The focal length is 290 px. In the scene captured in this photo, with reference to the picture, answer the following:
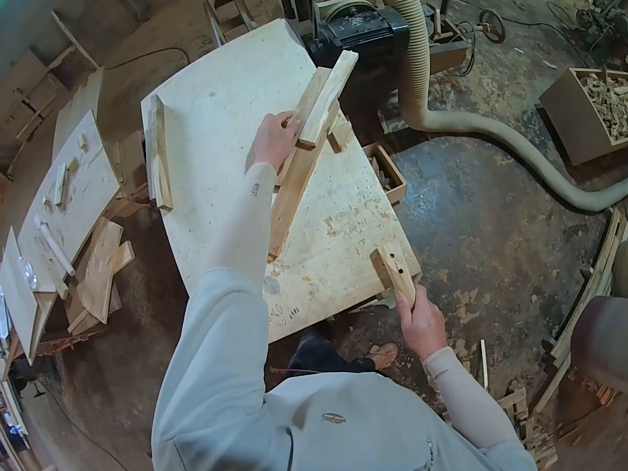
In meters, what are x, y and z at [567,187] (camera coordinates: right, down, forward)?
(1.698, -0.363, 1.331)

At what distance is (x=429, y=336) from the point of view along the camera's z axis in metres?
0.475

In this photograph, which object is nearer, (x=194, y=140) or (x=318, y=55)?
(x=194, y=140)

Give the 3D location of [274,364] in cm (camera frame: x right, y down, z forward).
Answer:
(-24.6, 74.5, 153.0)

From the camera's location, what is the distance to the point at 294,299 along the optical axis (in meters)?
0.593

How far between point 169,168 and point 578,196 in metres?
2.271

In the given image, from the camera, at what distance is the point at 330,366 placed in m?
0.685

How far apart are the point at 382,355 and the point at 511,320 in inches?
31.93

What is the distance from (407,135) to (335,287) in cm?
127.2

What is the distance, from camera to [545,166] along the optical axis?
4.466 ft

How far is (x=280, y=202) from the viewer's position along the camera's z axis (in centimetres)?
60.0

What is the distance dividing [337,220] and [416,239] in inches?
40.58

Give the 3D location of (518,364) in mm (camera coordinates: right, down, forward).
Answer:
(1250, 796, 1289)

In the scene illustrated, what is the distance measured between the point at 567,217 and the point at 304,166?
1848 millimetres

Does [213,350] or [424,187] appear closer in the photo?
[213,350]

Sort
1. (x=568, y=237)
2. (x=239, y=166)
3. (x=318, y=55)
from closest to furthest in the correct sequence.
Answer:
(x=239, y=166) → (x=318, y=55) → (x=568, y=237)

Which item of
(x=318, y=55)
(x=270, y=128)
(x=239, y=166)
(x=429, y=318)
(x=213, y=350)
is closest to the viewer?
(x=213, y=350)

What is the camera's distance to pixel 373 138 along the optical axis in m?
1.418

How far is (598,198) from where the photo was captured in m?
1.277

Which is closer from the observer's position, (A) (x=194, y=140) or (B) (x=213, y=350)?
(B) (x=213, y=350)

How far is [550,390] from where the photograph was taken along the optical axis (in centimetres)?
109.1

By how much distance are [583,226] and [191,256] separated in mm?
2255

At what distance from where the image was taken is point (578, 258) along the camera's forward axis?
1.273 meters
